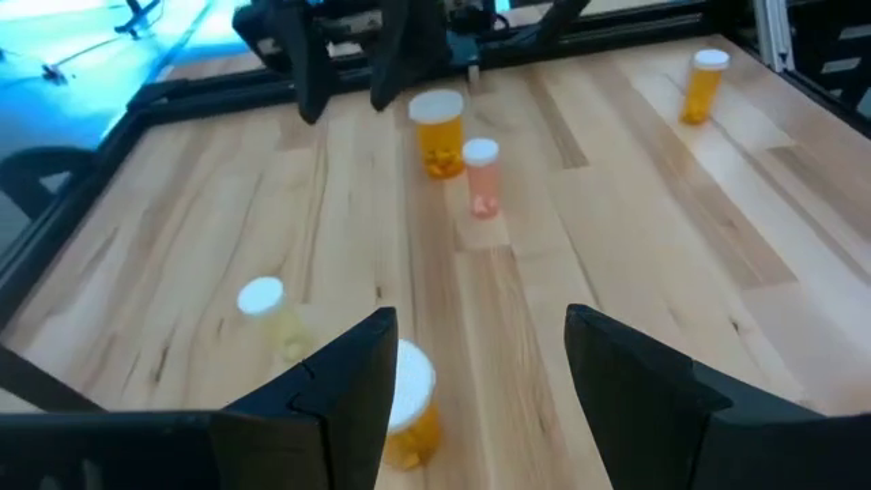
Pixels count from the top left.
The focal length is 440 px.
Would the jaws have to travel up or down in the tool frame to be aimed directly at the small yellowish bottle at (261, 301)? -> down
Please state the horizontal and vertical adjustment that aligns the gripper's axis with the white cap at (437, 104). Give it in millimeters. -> 13 mm to the left, then 44 mm up
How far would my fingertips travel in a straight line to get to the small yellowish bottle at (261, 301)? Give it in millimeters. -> roughly 177 mm
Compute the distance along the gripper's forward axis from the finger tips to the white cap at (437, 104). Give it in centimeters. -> roughly 29.5 cm
